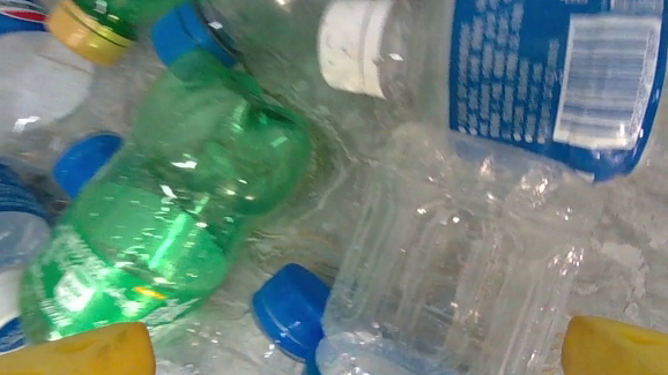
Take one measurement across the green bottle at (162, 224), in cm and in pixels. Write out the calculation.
Real span ≈ 5.5 cm
Edge pixels: (95, 178), (227, 269)
Span in pixels = √((227 − 95)² + (269 − 178)²) = 160 px
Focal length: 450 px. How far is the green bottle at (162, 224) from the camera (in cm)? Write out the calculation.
Depth = focal length × real span ÷ span in pixels = 450 × 5.5 ÷ 160 = 15.5 cm
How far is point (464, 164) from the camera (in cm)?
11.3
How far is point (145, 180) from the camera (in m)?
0.14
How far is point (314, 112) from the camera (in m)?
0.19
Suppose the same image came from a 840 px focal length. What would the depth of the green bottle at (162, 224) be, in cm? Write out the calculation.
Depth = focal length × real span ÷ span in pixels = 840 × 5.5 ÷ 160 = 28.9 cm
